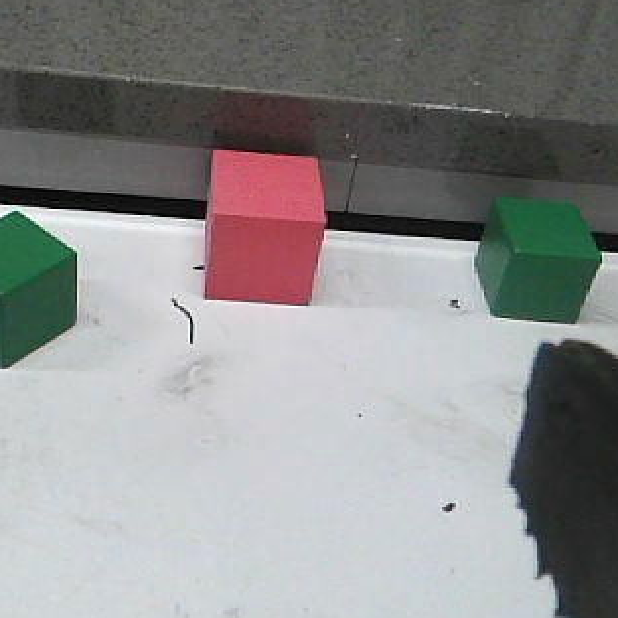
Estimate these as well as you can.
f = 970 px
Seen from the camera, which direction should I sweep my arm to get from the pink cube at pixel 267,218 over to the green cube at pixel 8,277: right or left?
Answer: left
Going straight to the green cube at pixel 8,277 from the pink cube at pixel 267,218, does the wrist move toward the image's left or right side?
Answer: left
